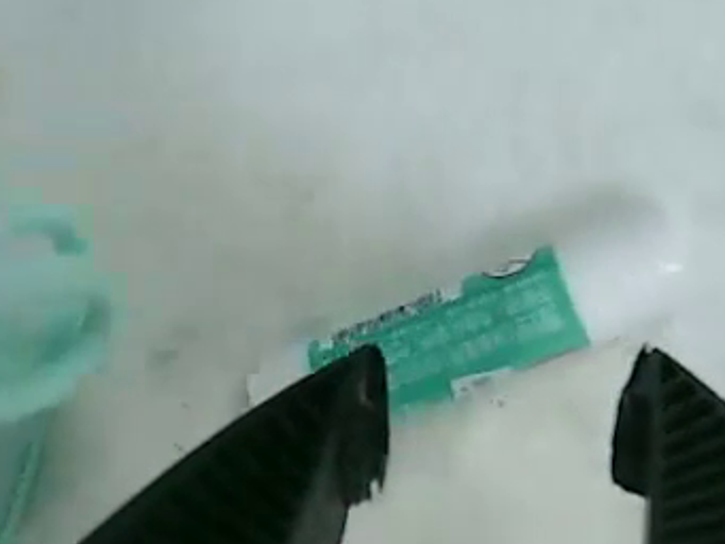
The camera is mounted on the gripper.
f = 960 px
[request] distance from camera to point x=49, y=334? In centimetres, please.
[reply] ~21.3 cm
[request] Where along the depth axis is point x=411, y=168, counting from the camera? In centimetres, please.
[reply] ~20.0 cm
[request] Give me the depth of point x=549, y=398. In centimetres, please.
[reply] ~18.8 cm
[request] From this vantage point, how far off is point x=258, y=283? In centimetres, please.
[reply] ~20.5 cm
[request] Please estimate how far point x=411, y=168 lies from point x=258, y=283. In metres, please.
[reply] ~0.040 m
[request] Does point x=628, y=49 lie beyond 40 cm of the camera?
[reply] No
